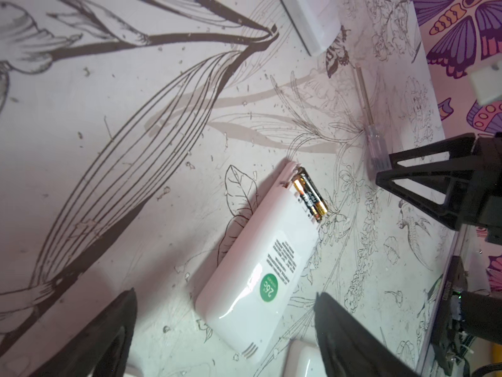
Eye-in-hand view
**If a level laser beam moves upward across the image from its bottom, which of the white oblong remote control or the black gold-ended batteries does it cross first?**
the white oblong remote control

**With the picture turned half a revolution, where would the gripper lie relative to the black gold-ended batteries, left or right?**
right

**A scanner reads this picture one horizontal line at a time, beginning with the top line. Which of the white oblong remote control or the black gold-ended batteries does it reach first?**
the black gold-ended batteries

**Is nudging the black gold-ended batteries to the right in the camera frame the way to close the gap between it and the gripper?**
no

